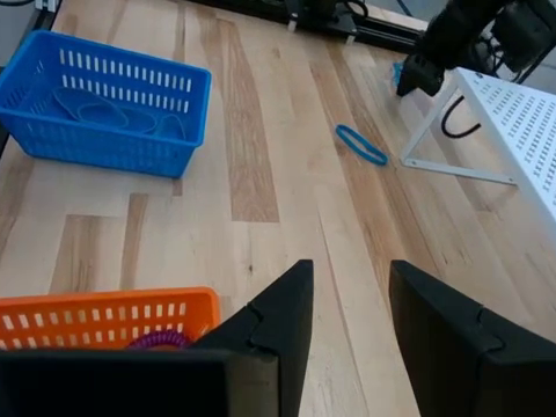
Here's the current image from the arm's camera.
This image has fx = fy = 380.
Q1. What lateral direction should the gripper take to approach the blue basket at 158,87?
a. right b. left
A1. b. left

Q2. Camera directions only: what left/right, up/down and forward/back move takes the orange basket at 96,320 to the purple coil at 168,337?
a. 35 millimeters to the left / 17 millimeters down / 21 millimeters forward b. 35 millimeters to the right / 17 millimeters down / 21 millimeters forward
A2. b. 35 millimeters to the right / 17 millimeters down / 21 millimeters forward

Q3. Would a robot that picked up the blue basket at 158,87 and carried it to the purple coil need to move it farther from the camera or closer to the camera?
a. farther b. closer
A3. b. closer

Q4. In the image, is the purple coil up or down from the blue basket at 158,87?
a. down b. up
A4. a. down

